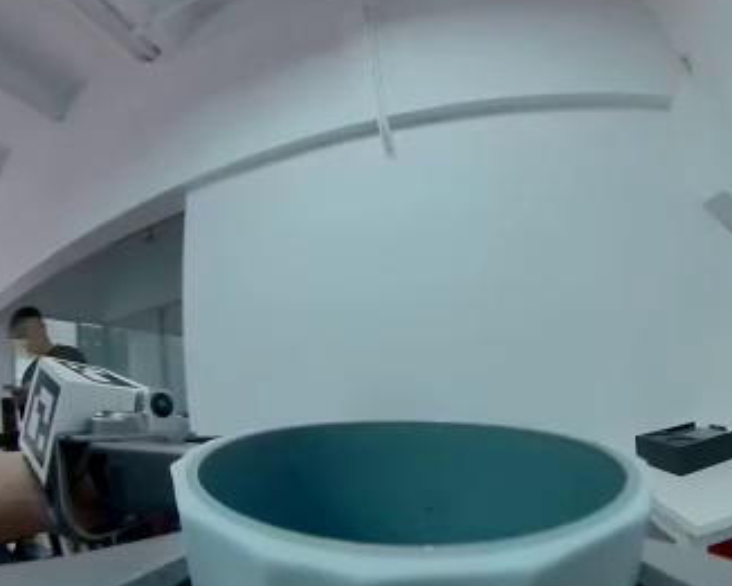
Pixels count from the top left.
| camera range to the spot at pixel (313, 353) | 1.20 meters |
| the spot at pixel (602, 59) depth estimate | 1.06 meters |
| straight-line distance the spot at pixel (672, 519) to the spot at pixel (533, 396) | 0.57 meters |
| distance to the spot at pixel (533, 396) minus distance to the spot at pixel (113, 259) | -2.98 meters |
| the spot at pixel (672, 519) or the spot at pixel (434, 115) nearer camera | The spot at pixel (672, 519) |
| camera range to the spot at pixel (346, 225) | 1.26 meters |
